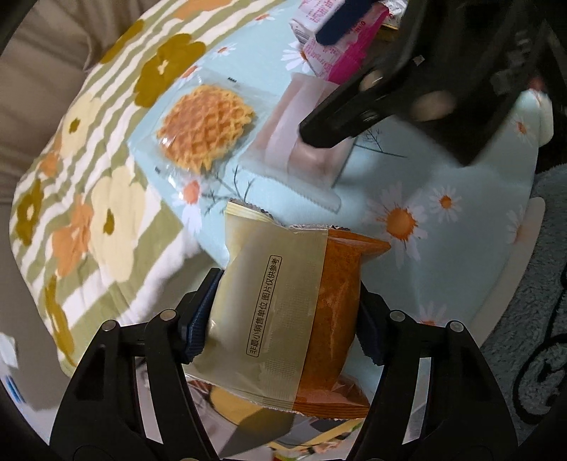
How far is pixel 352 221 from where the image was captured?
0.169 m

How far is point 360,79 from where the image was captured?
0.063 metres

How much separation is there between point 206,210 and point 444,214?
0.214 meters

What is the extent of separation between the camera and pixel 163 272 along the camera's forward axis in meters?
0.378

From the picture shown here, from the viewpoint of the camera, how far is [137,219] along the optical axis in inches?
15.48

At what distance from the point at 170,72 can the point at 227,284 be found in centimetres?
62.0

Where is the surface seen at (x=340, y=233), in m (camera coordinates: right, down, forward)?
(0.027, 0.008, 0.102)

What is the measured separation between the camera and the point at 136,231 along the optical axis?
0.390 m

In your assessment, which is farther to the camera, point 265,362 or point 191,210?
point 191,210

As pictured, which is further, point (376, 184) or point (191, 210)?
point (191, 210)

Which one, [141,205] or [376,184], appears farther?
[141,205]

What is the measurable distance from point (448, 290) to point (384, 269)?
72 mm

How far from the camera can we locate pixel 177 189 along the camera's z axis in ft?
0.639

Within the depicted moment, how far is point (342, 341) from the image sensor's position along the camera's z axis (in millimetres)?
75

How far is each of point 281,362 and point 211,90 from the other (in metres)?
0.219

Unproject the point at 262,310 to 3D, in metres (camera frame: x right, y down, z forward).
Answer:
(-0.008, 0.037, 0.081)

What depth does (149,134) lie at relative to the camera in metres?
0.212

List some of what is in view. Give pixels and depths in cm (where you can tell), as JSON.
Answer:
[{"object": "floral striped blanket", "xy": [88, 177]}, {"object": "light blue daisy cloth", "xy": [442, 248], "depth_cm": 15.3}, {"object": "clear wrapper", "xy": [205, 128]}]
